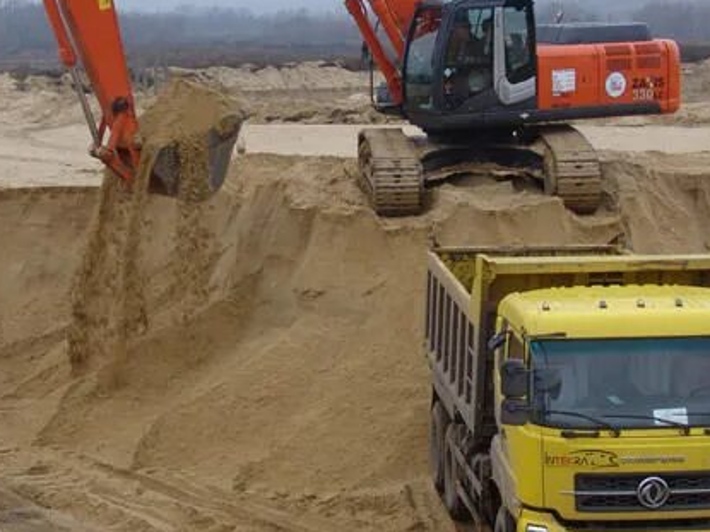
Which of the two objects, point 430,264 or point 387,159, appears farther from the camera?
point 387,159

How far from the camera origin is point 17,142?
33.4m

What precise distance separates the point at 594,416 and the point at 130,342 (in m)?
8.64

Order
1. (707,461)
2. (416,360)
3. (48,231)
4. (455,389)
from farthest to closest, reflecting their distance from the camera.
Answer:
(48,231)
(416,360)
(455,389)
(707,461)

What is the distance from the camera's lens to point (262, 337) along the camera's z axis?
19.4m

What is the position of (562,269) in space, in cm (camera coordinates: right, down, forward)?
(163, 3, 1339)

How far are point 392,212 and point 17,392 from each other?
510 centimetres

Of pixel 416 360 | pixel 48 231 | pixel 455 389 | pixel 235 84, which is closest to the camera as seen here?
pixel 455 389

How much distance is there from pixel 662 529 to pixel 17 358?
40.1 ft

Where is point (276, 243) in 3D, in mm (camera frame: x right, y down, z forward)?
(-946, -267, 20423)

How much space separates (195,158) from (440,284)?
4.15 meters

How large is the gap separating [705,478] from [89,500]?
7100 millimetres

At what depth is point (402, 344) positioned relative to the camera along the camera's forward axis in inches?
714

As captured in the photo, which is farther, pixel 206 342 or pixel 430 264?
pixel 206 342

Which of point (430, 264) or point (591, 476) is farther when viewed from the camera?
point (430, 264)

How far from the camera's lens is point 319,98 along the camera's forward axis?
49.7 m

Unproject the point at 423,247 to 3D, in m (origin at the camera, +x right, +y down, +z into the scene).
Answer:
(0.77, -0.21, 19.15)

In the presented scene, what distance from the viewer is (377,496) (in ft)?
52.9

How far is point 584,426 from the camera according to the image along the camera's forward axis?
11661 millimetres

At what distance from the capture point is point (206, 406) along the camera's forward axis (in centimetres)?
1819

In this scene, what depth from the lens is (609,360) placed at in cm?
1195

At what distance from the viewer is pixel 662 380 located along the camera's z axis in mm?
11946

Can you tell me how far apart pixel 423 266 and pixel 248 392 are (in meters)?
2.42
